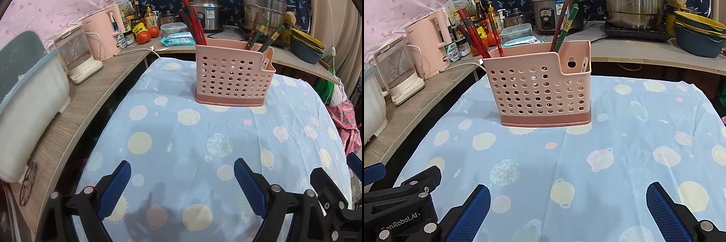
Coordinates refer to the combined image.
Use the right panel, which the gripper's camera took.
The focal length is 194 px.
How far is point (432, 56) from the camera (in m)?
0.554
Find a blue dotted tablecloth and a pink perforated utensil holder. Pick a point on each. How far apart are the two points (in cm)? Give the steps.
Blue dotted tablecloth: pixel (599, 160), depth ≈ 29.6 cm
Pink perforated utensil holder: pixel (540, 85), depth ≈ 31.5 cm
Gap in the image plane ≈ 15.4 cm
Depth gap = 31.5 − 29.6 = 1.9 cm
Distance = √(gap in the image plane² + depth gap²) = √(15.4² + 1.9²) = 15.5 cm
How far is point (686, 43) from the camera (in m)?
0.578
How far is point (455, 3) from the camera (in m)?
0.808
